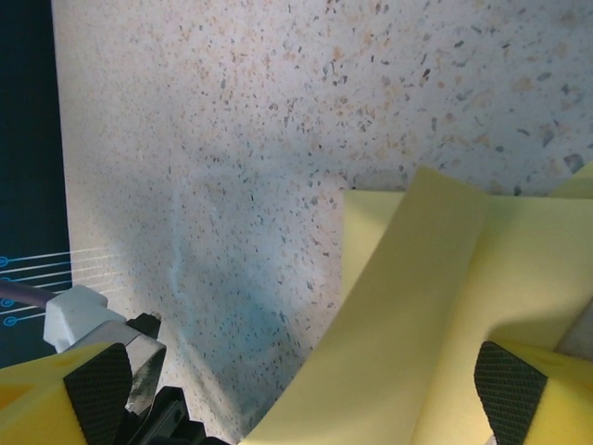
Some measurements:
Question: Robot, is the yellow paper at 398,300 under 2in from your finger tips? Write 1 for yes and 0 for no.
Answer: 1

